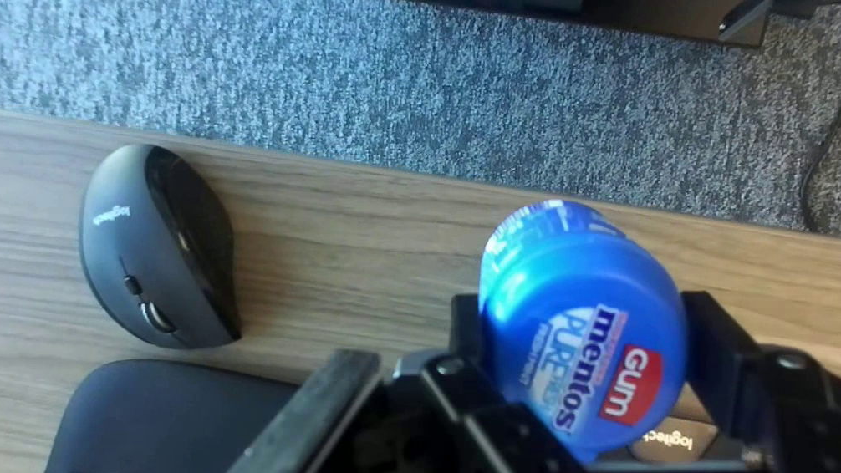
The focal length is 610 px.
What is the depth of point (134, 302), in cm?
28.8
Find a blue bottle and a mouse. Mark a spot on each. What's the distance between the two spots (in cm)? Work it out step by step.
Blue bottle: at (579, 302), depth ≈ 14.3 cm
Mouse: at (155, 224), depth ≈ 27.6 cm
Offset in the image plane ≈ 17.0 cm
Depth offset = 27.6 - 14.3 = 13.3 cm
Total distance = √(offset in the image plane² + depth offset²) = √(17.0² + 13.3²) = 21.6 cm
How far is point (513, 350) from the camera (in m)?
0.15
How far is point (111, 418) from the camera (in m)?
0.31
